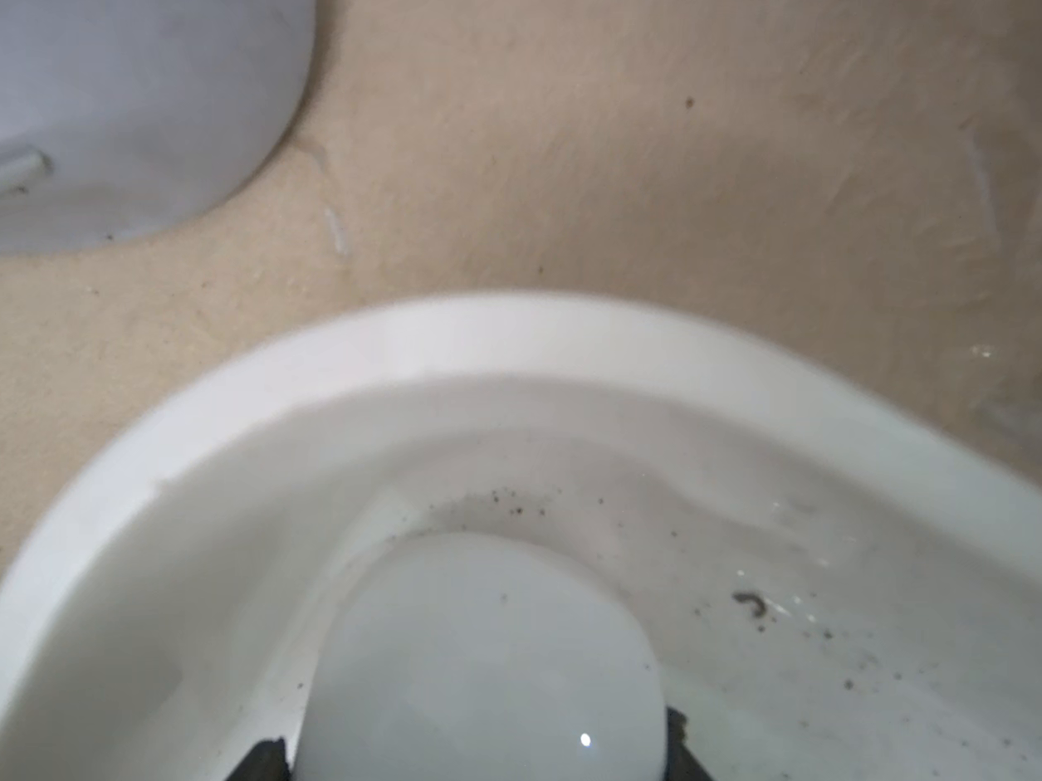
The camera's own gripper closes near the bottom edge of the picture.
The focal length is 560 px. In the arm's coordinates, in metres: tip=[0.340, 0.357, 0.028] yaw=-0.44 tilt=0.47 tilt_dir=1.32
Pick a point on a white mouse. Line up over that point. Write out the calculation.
White mouse: at (480, 759)
Going straight down, the gripper lands at: (472, 778)
Gap right in the image ≈ 0.003 m
Gap up in the image ≈ 0.013 m
Image right, in the arm's axes = (cos(yaw), sin(yaw)) = (cos(-0.44), sin(-0.44)) = (0.905, -0.426)
Image up, in the arm's axes = (-sin(yaw), cos(yaw)) = (0.426, 0.905)
Move = gap right × image right + gap up × image up = 0.003 × (0.905, -0.426) + 0.013 × (0.426, 0.905) = (0.008, 0.010) m
Target = tip + move = (0.340, 0.357) + (0.008, 0.010) = (0.348, 0.367) m
Length of the move = √(0.008² + 0.010²) = 0.013 m
Lined up already (within 0.02 m)? 0.013 < 0.02, so yes
